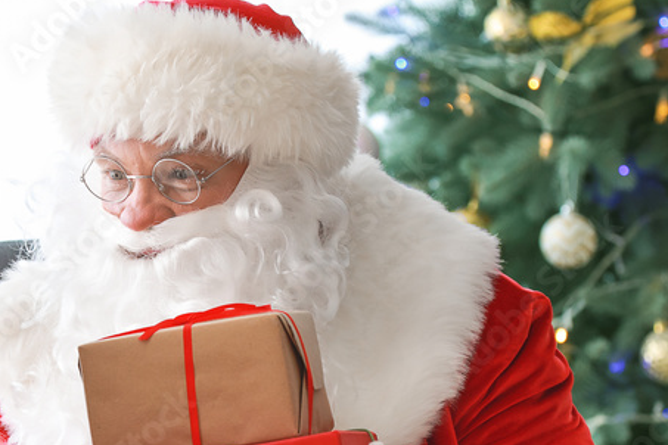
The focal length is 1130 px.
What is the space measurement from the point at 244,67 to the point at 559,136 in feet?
4.60

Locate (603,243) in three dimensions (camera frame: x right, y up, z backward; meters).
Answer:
(0.66, -0.06, -2.89)

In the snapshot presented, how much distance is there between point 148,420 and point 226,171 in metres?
0.58

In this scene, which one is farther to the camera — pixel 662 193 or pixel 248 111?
pixel 662 193

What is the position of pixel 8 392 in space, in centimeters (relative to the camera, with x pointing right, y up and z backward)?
(-50, -26, -167)

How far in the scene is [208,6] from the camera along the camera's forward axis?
1708mm

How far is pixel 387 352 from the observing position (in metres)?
1.58

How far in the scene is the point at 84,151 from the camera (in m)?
1.67

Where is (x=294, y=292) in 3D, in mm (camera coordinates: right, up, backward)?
(-56, -98, -1586)

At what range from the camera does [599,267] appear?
9.32ft

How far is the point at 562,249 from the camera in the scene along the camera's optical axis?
8.95 ft

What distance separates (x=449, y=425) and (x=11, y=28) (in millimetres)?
2174

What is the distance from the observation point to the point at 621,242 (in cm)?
282

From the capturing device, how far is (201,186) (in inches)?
62.6

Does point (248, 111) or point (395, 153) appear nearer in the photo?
point (248, 111)

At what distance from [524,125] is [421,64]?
0.99ft

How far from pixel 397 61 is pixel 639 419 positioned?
106cm

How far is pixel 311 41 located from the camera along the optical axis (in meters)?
1.74

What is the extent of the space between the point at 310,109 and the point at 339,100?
0.07m

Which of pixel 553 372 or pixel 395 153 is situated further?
pixel 395 153

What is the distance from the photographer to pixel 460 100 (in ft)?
9.58
